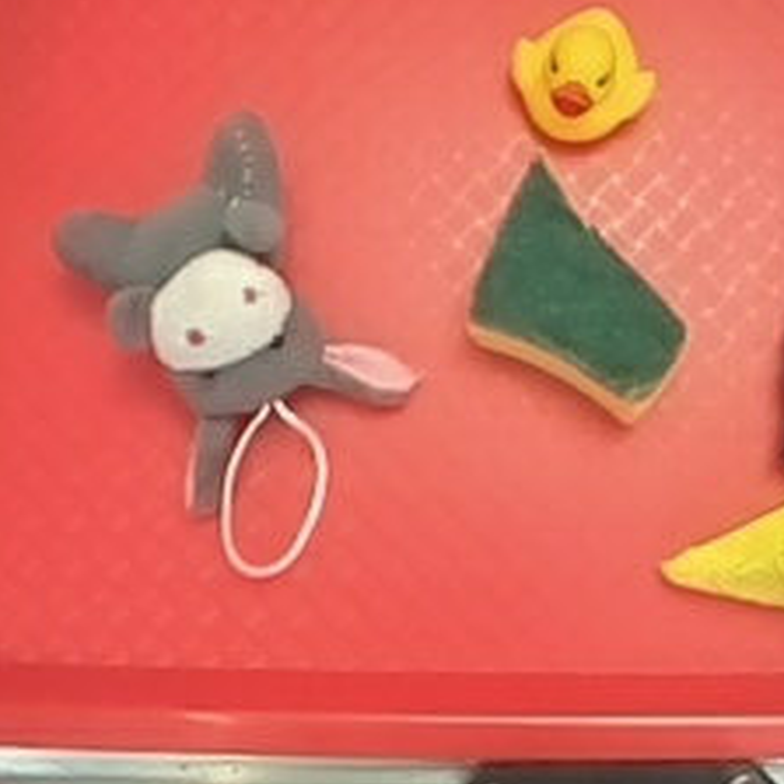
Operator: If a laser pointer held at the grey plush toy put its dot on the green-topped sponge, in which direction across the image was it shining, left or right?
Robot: right
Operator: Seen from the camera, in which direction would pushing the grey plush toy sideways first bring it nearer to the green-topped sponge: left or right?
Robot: right
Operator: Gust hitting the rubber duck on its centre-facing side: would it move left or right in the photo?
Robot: right
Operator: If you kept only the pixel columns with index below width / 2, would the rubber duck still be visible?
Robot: no
